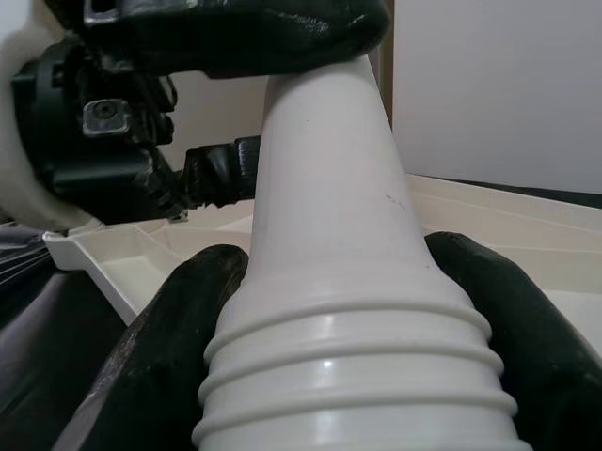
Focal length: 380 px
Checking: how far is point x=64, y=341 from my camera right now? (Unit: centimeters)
26.9
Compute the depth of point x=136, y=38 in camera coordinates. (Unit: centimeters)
7.9
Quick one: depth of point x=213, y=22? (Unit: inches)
2.9
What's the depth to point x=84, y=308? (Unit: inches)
12.2
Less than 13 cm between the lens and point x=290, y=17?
Yes.
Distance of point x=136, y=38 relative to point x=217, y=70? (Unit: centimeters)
1.7
